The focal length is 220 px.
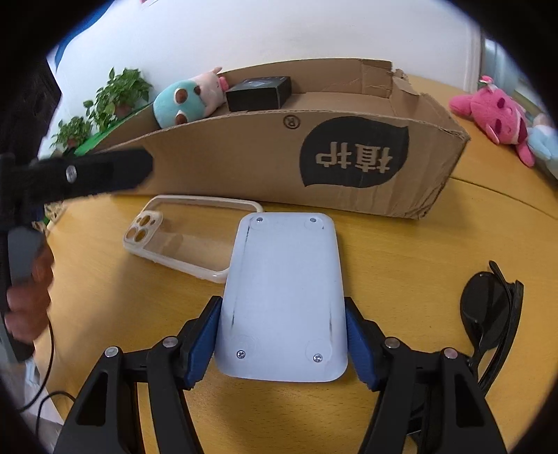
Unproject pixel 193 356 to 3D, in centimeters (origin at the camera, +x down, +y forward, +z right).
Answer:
(4.3, 6.8, -3.3)

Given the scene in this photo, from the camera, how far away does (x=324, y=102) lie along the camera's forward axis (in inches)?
12.43

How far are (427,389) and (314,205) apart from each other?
0.479 feet

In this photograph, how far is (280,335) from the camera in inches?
3.74

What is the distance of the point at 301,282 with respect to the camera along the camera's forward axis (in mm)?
111

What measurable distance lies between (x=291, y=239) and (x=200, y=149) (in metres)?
0.097

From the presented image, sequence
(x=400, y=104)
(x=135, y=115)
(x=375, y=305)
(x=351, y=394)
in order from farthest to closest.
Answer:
1. (x=135, y=115)
2. (x=400, y=104)
3. (x=375, y=305)
4. (x=351, y=394)

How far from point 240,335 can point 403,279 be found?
11.0cm

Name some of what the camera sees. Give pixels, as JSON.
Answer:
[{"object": "pink plush", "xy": [495, 115]}, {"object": "clear phone case", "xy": [188, 238]}]

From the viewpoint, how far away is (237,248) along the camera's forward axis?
12.8cm

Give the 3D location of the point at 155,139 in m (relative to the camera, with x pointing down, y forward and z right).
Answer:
(-0.085, 0.143, -0.105)

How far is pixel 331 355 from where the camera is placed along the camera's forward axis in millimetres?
88

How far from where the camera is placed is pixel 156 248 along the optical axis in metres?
0.177

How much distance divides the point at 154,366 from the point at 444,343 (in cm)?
15.5

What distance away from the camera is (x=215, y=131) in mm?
128

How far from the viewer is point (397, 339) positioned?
0.072m

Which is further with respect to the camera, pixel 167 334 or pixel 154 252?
pixel 154 252

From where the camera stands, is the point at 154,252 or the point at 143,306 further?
the point at 154,252
